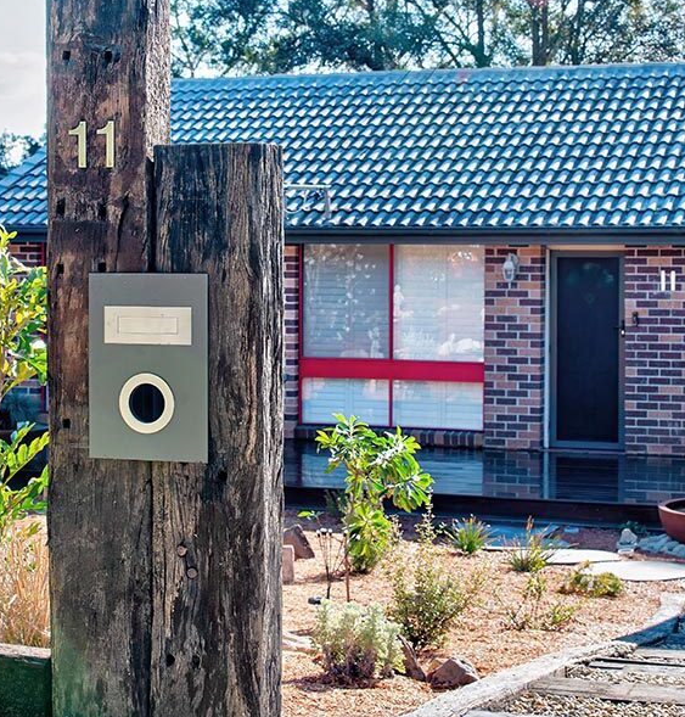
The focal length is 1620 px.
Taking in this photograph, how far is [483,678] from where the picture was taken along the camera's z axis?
702 cm

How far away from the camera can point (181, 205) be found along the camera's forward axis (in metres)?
5.75

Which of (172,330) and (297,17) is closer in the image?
(172,330)

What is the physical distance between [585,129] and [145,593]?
14.7 m

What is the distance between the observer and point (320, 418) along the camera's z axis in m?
19.4

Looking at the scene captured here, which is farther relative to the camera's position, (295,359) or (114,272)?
(295,359)

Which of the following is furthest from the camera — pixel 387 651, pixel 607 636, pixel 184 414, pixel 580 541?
pixel 580 541

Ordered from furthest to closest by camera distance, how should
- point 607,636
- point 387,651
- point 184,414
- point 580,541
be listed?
point 580,541 → point 607,636 → point 387,651 → point 184,414

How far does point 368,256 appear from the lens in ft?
63.0

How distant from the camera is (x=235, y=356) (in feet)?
18.5

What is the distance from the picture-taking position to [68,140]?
5908 mm

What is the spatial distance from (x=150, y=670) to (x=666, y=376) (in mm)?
12505

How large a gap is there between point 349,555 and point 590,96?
11368 millimetres

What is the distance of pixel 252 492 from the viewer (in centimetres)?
560

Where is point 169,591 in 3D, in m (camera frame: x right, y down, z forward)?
(-0.60, 0.81, 5.66)

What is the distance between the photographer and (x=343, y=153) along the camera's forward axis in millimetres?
19933

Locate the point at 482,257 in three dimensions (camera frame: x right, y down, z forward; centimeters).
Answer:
(160, -116, 1852)

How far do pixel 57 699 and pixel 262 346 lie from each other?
148 cm

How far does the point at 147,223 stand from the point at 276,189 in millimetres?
491

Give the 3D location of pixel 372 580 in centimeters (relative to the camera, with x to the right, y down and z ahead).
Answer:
(19, 141, 1032)

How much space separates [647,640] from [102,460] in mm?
4026

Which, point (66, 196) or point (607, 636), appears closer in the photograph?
point (66, 196)

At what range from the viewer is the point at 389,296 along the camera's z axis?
19.0 metres
